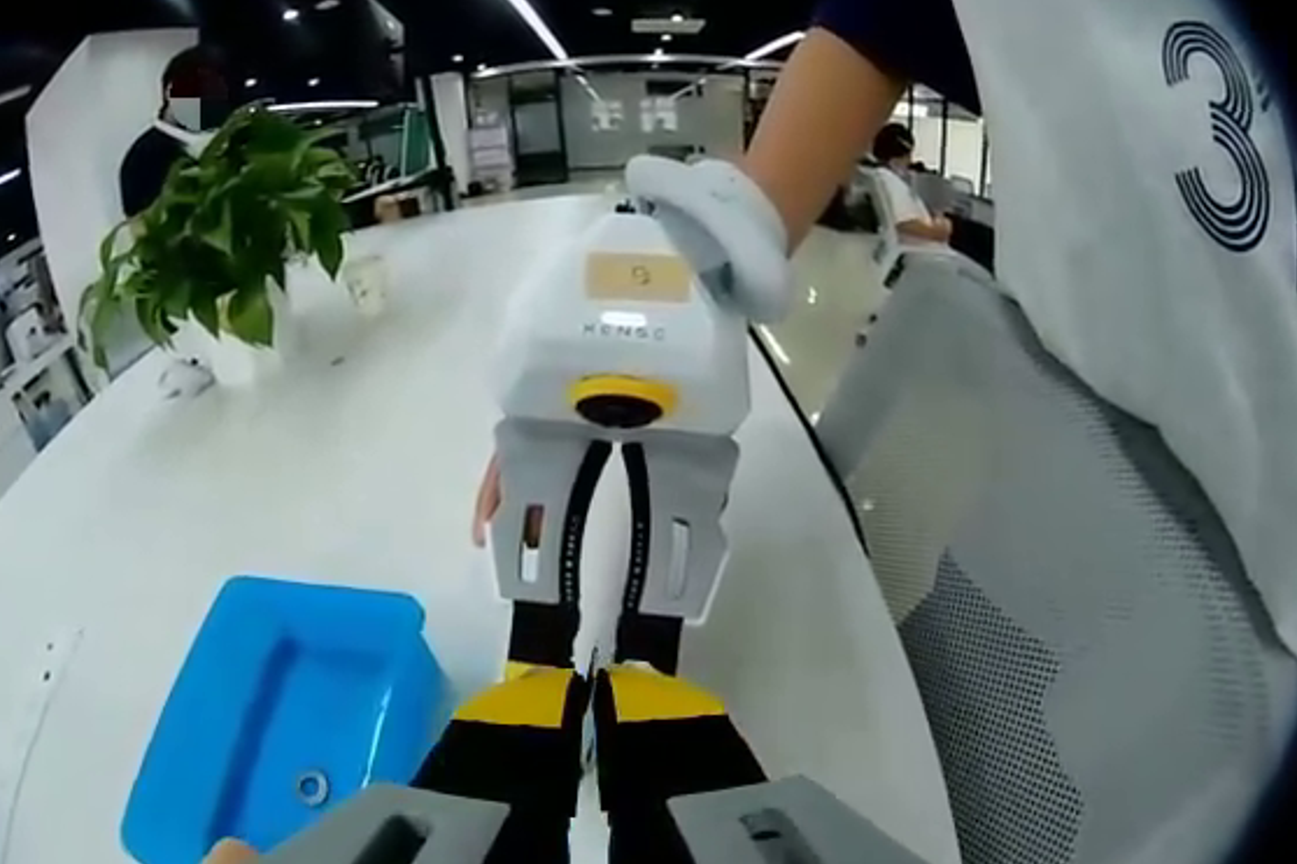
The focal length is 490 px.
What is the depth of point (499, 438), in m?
0.175
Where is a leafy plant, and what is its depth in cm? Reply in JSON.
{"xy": [245, 206], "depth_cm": 36.7}
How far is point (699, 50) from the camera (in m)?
4.472
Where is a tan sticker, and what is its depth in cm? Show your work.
Location: (618, 275)
Edge pixels: (588, 274), (690, 279)
Span in the image = sqrt((690 - 588)**2 + (279 - 274)**2) = 102 px
True span ~ 2.5 cm
Distance from the camera = focal length * true span / span in the image = 490 * 2.5 / 102 = 12.0 cm
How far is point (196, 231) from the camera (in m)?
0.338
